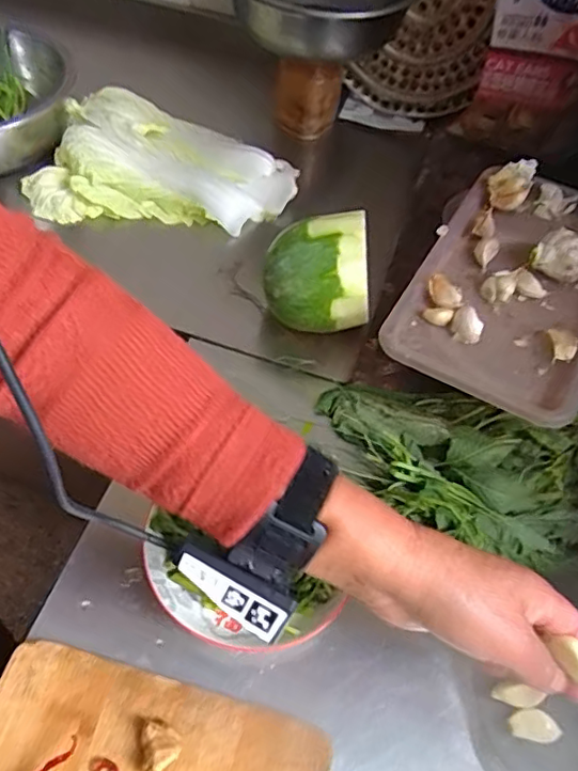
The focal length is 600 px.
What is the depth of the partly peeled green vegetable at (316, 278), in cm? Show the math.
Endpoints: (317, 215), (317, 333)
Real span ≈ 10.8 cm
Span in pixels = 333 - 215 = 118 px
Distance = focal length × real span / span in pixels = 600 × 10.8 / 118 = 54.9 cm
